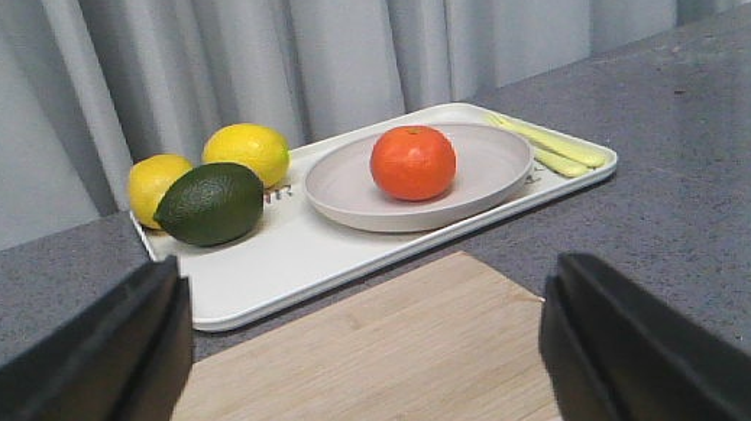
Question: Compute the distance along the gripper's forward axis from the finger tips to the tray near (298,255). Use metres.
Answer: 0.375 m

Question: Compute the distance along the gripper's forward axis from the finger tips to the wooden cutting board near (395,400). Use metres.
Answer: 0.189 m

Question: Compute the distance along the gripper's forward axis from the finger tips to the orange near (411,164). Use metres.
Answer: 0.421 m

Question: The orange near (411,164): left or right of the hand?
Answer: Right

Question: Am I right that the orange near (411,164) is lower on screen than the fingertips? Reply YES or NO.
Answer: NO

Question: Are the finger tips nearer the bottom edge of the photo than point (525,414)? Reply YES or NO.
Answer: NO

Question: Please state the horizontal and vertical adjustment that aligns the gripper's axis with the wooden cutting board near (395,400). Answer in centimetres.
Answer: Right by 1.9 cm; down by 17.4 cm

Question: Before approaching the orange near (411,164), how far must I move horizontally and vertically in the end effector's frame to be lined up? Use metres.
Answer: Right by 0.045 m; down by 0.144 m

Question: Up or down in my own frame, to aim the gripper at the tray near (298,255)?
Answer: Down

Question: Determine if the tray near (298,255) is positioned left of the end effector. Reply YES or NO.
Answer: YES

